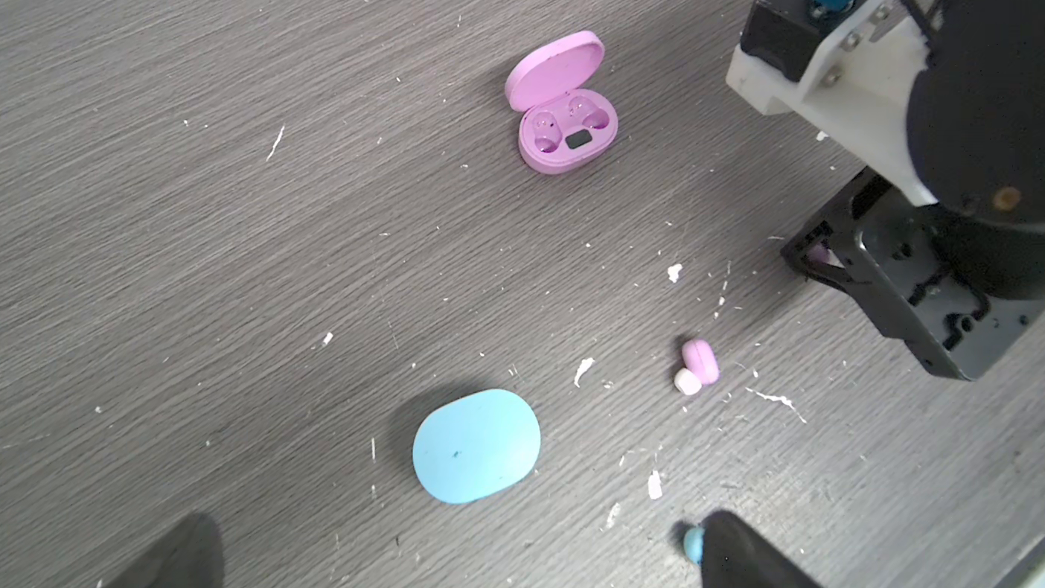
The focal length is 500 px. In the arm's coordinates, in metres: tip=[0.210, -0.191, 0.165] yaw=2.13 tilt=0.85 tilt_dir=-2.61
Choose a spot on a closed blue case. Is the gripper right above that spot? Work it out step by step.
Closed blue case: pixel (475, 445)
Going straight down, the gripper lands at: (441, 505)
Offset right in the image ~ 0.015 m
Offset up in the image ~ 0.024 m
Image right, in the arm's axes = (cos(yaw), sin(yaw)) = (cos(2.13), sin(2.13)) = (-0.531, 0.848)
Image up, in the arm's axes = (-sin(yaw), cos(yaw)) = (-0.848, -0.531)
Move = offset right * image right + offset up * image up = 0.015 * (-0.531, 0.848) + 0.024 * (-0.848, -0.531) = (-0.028, 0.000) m
Goal = tip + move = (0.210, -0.191) + (-0.028, 0.000) = (0.182, -0.191) m
Length of the move = sqrt((-0.028)**2 + 0.000**2) = 0.028 m
Lined up (within 0.02 m)? 0.028 >= 0.02, so no
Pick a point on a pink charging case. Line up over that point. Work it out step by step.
Pink charging case: pixel (565, 129)
Going straight down, the gripper lands at: (441, 505)
Offset right in the image ~ 0.069 m
Offset up in the image ~ 0.182 m
Image right, in the arm's axes = (cos(yaw), sin(yaw)) = (cos(2.13), sin(2.13)) = (-0.531, 0.848)
Image up, in the arm's axes = (-sin(yaw), cos(yaw)) = (-0.848, -0.531)
Move = offset right * image right + offset up * image up = 0.069 * (-0.531, 0.848) + 0.182 * (-0.848, -0.531) = (-0.191, -0.038) m
Goal = tip + move = (0.210, -0.191) + (-0.191, -0.038) = (0.019, -0.229) m
Length of the move = sqrt((-0.191)**2 + (-0.038)**2) = 0.195 m
Lined up before moving (within 0.02 m)? 0.195 >= 0.02, so no
